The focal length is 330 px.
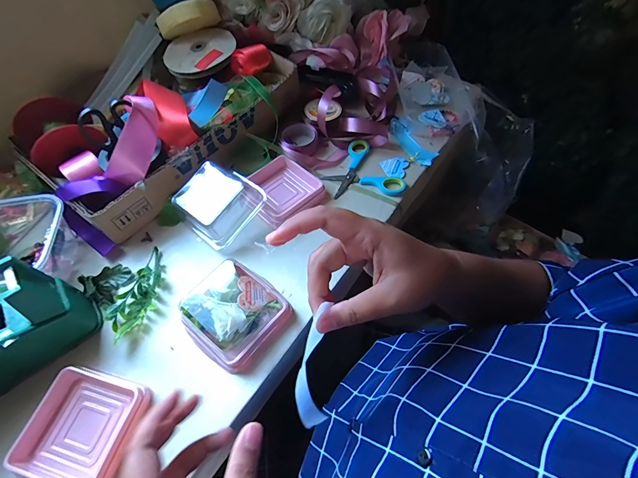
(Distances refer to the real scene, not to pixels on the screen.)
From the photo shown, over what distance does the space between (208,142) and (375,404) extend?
372 mm

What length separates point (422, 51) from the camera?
61.0 cm

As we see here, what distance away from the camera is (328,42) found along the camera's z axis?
0.596 meters

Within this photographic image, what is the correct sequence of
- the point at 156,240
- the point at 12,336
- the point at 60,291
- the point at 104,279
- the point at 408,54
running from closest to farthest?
the point at 12,336 → the point at 60,291 → the point at 104,279 → the point at 156,240 → the point at 408,54

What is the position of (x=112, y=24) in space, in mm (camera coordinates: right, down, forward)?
(-322, -337, 510)

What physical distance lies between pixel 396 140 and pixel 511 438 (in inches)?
16.74

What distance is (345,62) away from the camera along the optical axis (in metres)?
0.567

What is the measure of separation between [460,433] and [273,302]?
0.695 ft

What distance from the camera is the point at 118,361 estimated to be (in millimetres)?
336

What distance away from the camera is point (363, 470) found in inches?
9.18

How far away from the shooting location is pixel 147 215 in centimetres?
43.5

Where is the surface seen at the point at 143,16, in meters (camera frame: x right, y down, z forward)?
(-0.295, -0.375, 0.549)

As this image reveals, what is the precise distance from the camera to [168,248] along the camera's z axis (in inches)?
16.46

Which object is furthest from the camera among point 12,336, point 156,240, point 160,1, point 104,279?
point 160,1

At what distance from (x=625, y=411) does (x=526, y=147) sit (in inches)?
20.25

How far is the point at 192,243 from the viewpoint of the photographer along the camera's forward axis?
423mm

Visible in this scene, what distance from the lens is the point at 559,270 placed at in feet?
1.110

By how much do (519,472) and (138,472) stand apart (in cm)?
22.3

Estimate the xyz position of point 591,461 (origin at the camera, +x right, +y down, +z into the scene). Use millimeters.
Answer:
(136, 111, 163)

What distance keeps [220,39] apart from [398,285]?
51.7cm

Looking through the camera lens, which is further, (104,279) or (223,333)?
(104,279)

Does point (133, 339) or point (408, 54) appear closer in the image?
point (133, 339)
